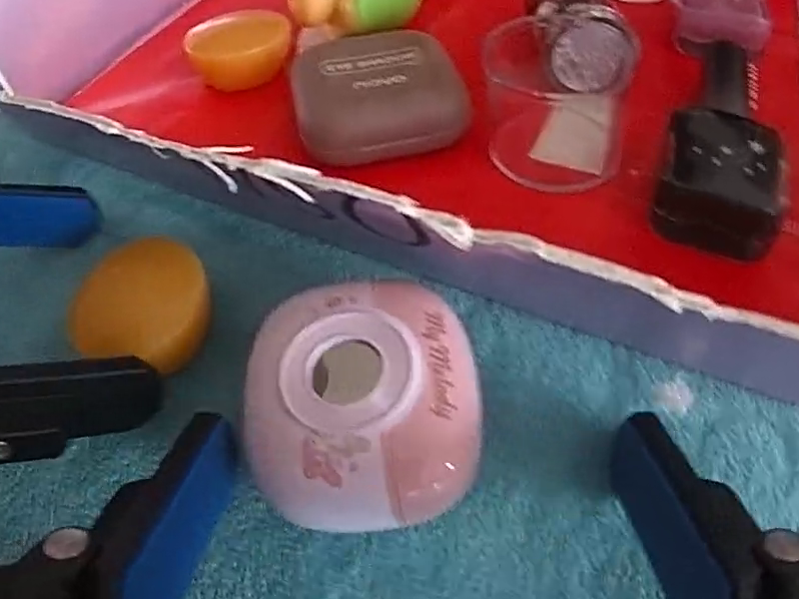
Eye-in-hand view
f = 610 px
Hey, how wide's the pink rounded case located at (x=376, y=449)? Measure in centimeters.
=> It measures about 4.3 cm.
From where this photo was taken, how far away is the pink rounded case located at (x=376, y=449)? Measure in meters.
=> Estimated at 0.100 m.
